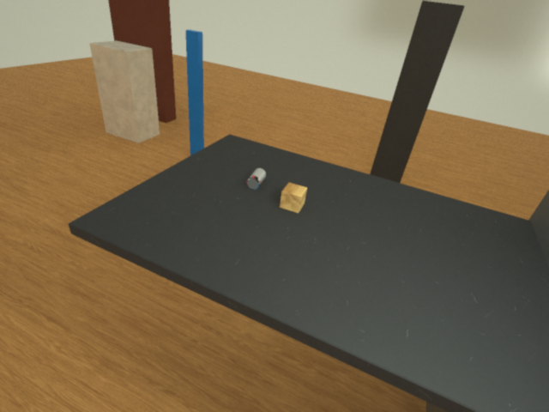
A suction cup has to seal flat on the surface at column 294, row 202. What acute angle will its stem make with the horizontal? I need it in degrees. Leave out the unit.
0

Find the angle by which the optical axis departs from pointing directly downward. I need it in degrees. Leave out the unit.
57

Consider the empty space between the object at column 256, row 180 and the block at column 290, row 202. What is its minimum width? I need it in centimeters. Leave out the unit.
7.6

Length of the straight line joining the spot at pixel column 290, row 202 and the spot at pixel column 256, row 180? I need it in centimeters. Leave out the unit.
11.5

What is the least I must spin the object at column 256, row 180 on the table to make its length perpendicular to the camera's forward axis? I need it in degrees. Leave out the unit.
74

